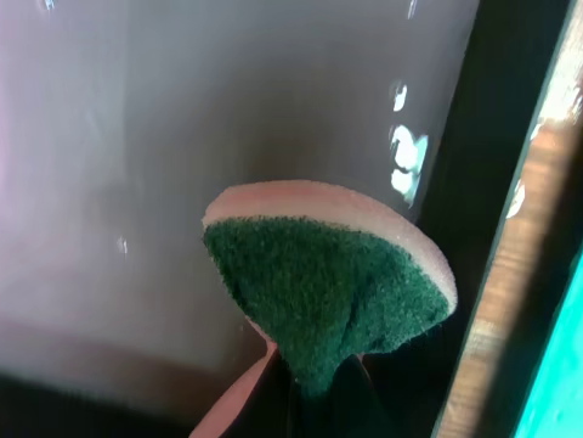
Question: the spot at pixel column 389, row 267 or the spot at pixel column 261, row 156 nearer to camera
Answer: the spot at pixel column 389, row 267

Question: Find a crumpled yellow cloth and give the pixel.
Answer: crumpled yellow cloth not found

